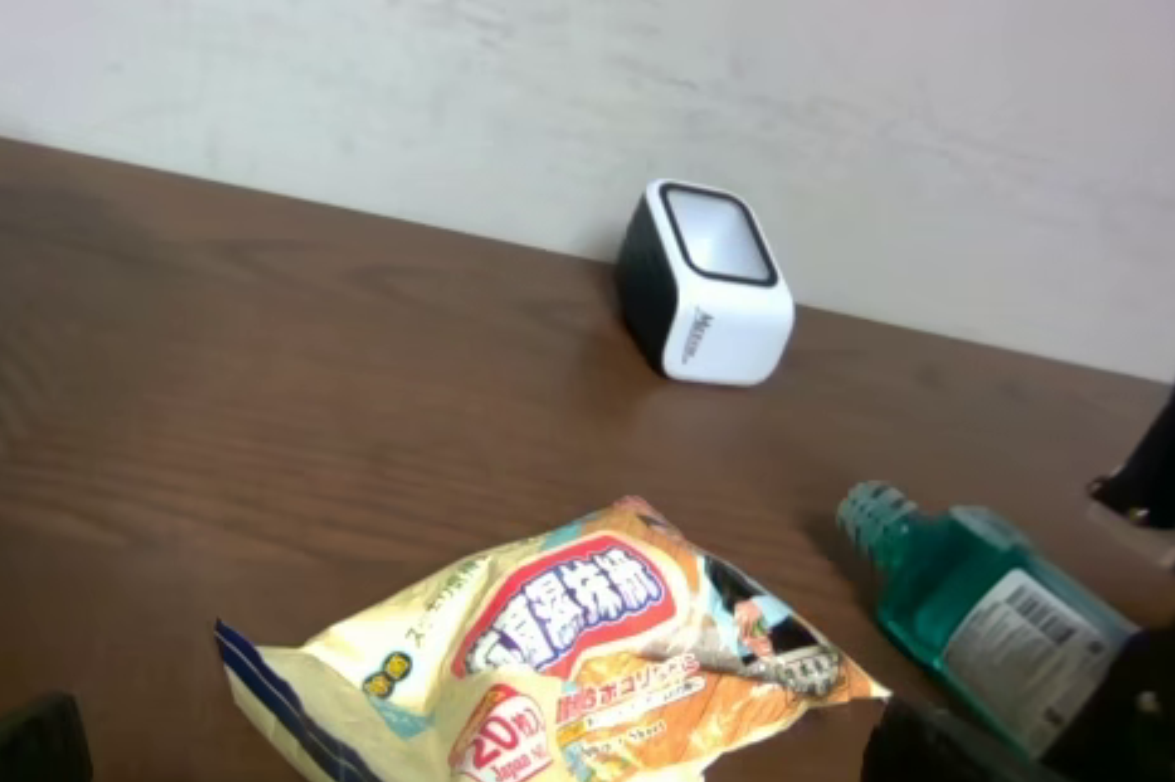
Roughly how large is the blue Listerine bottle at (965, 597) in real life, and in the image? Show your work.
Actual size ≈ 13.3 cm
Edges: (846, 500), (1088, 697)
Size in the image = √((1088 - 846)² + (697 - 500)²) = 312 px
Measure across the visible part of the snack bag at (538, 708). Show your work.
Actual size ≈ 17.6 cm
Edges: (309, 779), (807, 626)
Size in the image = √((807 - 309)² + (779 - 626)²) = 521 px
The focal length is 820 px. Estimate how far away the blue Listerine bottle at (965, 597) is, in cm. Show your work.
Depth = focal length · actual size / size in the image = 820 · 13.3 / 312 = 35.0 cm
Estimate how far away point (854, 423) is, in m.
0.543
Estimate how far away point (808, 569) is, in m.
0.406
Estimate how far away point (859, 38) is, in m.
0.551
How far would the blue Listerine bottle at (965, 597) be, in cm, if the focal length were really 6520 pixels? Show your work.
Depth = focal length · actual size / size in the image = 6520 · 13.3 / 312 = 277.9 cm
